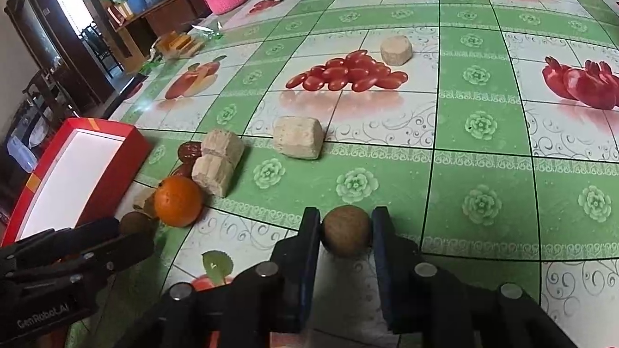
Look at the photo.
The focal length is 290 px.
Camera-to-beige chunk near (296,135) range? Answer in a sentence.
The distance between the camera and the beige chunk near (296,135) comes out to 15.8 cm.
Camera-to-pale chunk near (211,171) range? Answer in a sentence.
The distance between the camera and the pale chunk near (211,171) comes out to 15.7 cm.
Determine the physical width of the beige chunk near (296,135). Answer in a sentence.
To fit around the beige chunk near (296,135), the fingers should spread 2.9 cm.
